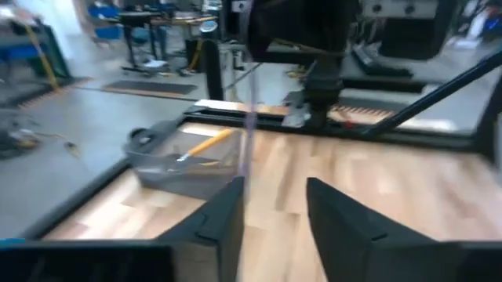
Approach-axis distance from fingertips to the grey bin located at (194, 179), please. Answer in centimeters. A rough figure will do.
29 centimeters.

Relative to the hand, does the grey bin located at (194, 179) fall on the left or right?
Left.

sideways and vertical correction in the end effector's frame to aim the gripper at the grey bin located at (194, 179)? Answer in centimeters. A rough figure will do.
11 centimeters to the left, then 15 centimeters down.

